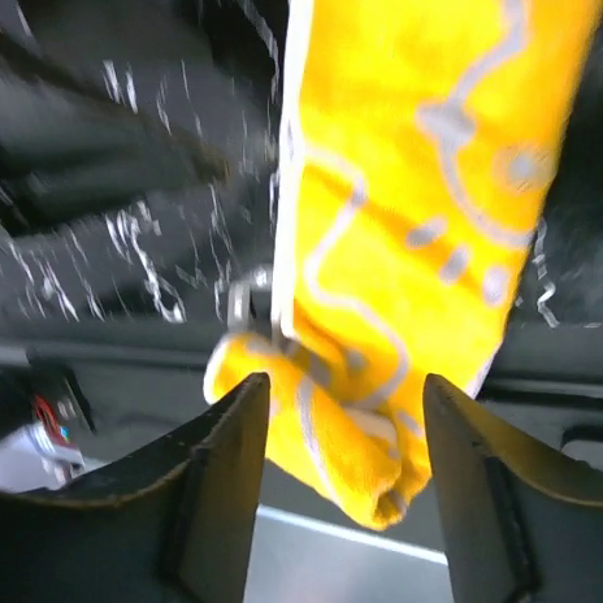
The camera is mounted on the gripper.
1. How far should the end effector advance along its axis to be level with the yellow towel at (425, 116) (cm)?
11.3 cm
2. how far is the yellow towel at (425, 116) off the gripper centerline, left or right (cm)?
Right: 3.2 cm
